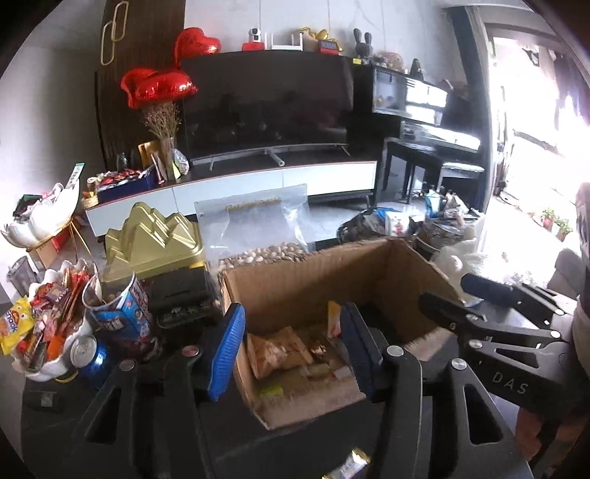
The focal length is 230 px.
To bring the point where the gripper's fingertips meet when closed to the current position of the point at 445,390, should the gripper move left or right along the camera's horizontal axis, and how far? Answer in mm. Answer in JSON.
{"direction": "right", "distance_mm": 55}

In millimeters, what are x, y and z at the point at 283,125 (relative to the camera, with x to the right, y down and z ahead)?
(-60, -854, 1384)

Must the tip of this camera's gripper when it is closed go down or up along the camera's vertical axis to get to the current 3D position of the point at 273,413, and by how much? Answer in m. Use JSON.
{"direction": "down", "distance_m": 0.104}

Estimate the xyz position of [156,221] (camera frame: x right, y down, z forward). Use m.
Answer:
(-0.229, -0.049, 0.331)

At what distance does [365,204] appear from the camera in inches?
65.81

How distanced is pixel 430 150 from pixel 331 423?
1875 millimetres

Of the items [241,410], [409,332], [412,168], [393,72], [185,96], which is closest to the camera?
[241,410]

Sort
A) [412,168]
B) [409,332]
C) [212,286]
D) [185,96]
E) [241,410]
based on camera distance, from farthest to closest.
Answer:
[412,168] → [185,96] → [212,286] → [409,332] → [241,410]

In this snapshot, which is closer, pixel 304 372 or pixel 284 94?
pixel 304 372

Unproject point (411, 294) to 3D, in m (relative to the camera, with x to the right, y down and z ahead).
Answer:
(0.163, 0.060, 0.275)

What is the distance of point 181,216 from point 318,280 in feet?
0.89

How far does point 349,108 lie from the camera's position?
1.42 meters

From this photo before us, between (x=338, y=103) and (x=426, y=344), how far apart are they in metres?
1.68

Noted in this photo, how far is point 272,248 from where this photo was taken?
1.447 ft

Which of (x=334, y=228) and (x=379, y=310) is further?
(x=334, y=228)

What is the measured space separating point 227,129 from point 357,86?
3.317ft

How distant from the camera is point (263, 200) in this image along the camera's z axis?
1.260 feet

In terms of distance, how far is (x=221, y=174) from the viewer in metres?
1.20

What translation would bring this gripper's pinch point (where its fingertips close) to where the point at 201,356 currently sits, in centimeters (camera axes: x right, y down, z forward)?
(-3.4, 0.5, -5.6)

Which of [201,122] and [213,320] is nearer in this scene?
[213,320]

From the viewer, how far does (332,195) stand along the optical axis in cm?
145.5

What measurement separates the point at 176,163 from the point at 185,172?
0.275 ft

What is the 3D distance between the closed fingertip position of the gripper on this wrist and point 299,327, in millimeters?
218

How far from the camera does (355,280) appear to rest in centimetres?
31.2

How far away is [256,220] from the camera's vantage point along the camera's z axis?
399mm

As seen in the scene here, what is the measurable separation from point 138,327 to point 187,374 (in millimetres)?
269

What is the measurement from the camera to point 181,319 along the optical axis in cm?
29.1
